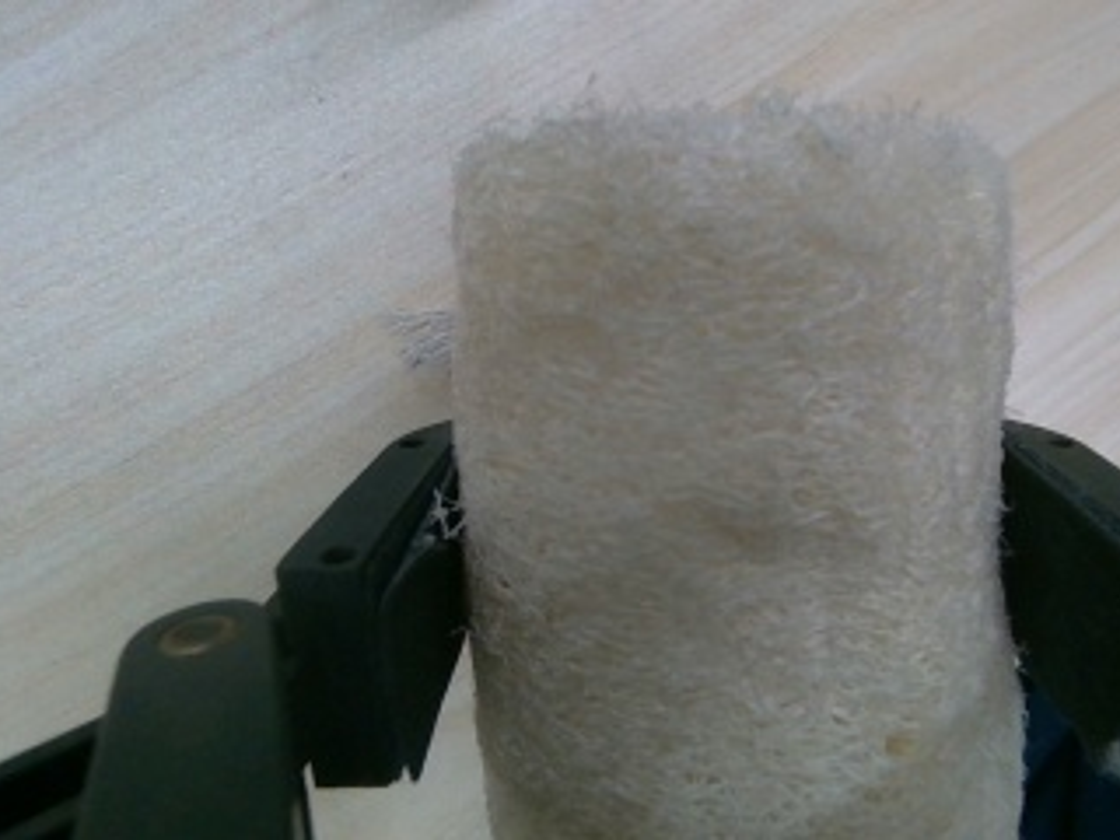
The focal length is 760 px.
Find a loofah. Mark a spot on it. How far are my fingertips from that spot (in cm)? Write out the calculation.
Where the fingertips would meet: pixel (719, 470), depth ≈ 11.4 cm
Loofah: pixel (733, 474), depth ≈ 6.8 cm
Forward = object depth − fingertip depth = 6.8 − 11.4 = -4.6 cm
Right of the fingertips ≈ -0.3 cm
Down from the fingertips ≈ -0.3 cm
Total distance = √(forward² + right² + down²) = √((-4.6)² + (-0.3)² + (-0.3)²) = 4.6 cm
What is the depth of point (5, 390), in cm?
11.8
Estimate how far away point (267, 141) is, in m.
0.121
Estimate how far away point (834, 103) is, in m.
0.146
